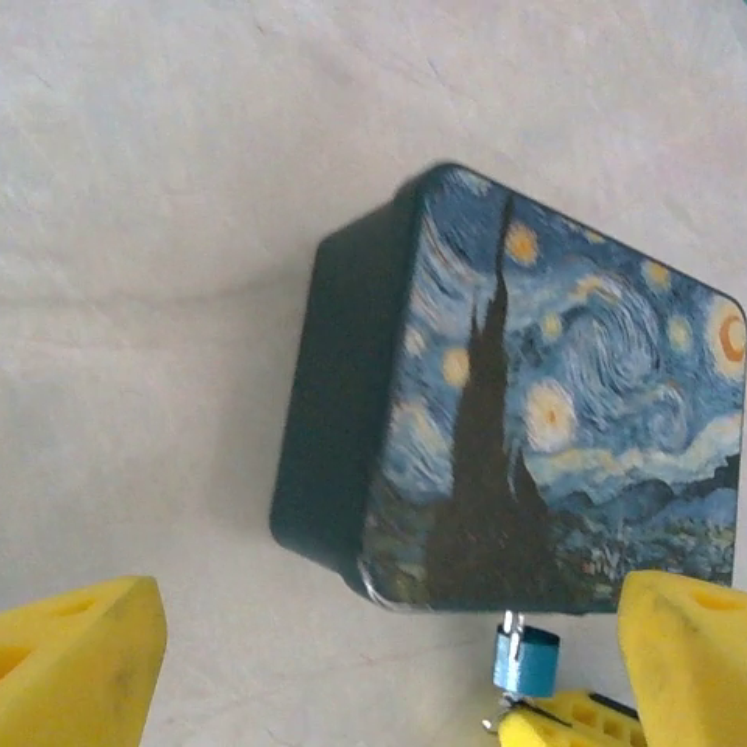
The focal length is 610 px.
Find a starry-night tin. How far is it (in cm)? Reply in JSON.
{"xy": [517, 406], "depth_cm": 18.7}
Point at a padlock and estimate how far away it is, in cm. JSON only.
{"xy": [528, 657], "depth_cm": 23.2}
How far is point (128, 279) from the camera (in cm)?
20.2
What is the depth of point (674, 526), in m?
0.225
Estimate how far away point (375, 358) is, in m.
0.172
